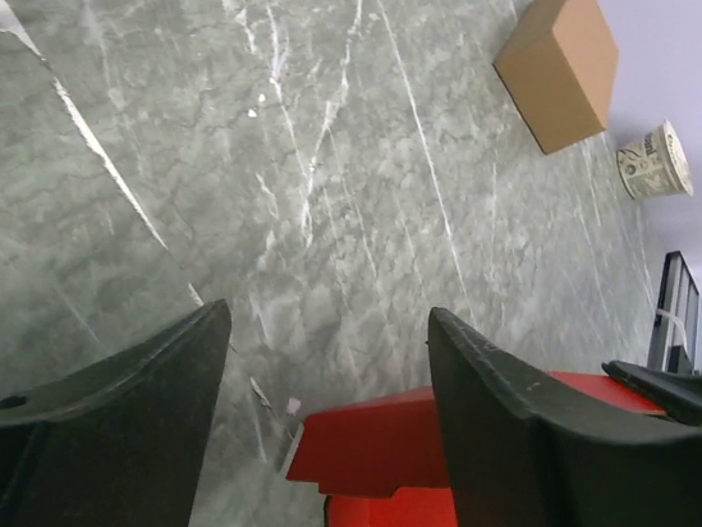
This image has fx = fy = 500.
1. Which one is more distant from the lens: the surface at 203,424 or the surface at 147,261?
That's the surface at 147,261.
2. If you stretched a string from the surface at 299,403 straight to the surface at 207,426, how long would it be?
0.066m
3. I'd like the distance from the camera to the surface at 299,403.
About 0.194m.
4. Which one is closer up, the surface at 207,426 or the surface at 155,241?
The surface at 207,426.
